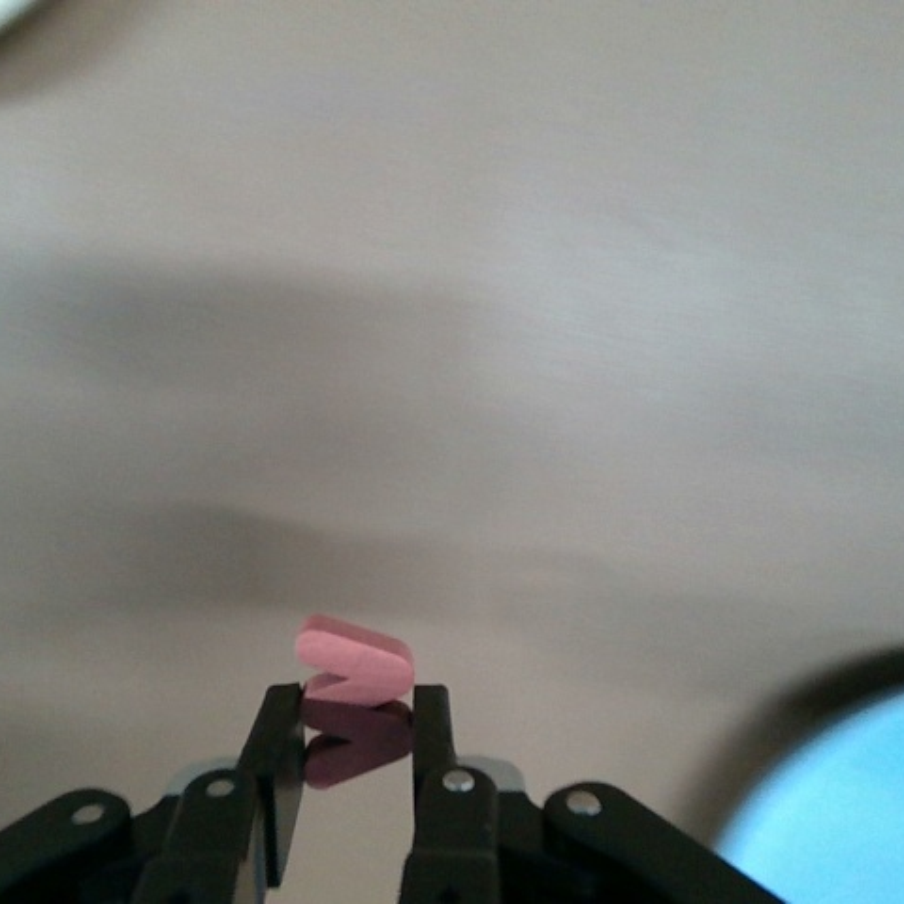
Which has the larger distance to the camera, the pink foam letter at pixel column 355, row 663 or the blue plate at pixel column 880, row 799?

The farther one is the blue plate.

